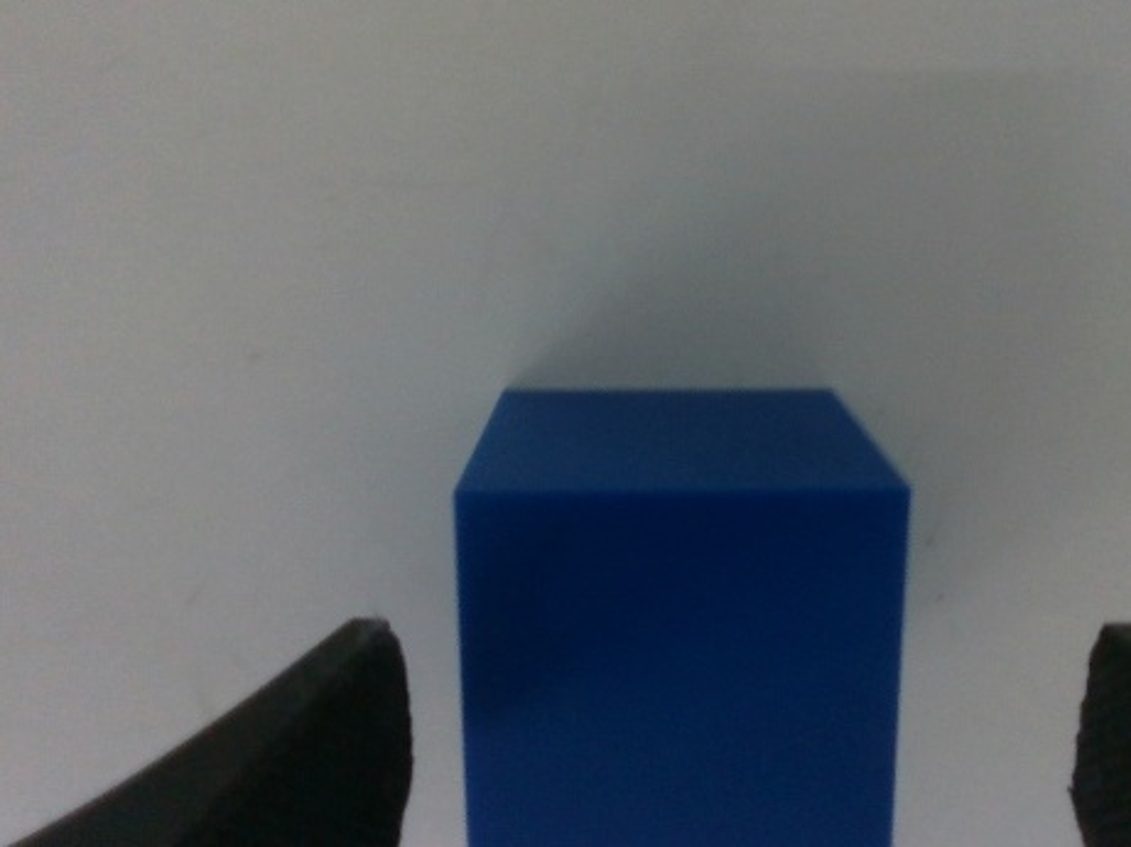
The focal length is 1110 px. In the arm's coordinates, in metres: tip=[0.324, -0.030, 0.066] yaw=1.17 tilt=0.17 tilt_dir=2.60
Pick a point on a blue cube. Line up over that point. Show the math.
Blue cube: at (683, 516)
Spot straight below the gripper: (737, 631)
Offset right in the picture: about -0.007 m
Offset up in the picture: about 0.016 m
Picture right, in the arm's axes = (cos(yaw), sin(yaw)) = (cos(1.17), sin(1.17)) = (0.390, 0.921)
Picture up, in the arm's axes = (-sin(yaw), cos(yaw)) = (-0.921, 0.390)
Move = offset right * picture right + offset up * picture up = -0.007 * (0.390, 0.921) + 0.016 * (-0.921, 0.390) = (-0.017, 0.000) m
Target = tip + move = (0.324, -0.030) + (-0.017, 0.000) = (0.307, -0.030) m
Length of the move = sqrt((-0.017)^2 + 0.000^2) = 0.017 m
Lined up before the move (within 0.02 m)? 0.017 < 0.02, so yes
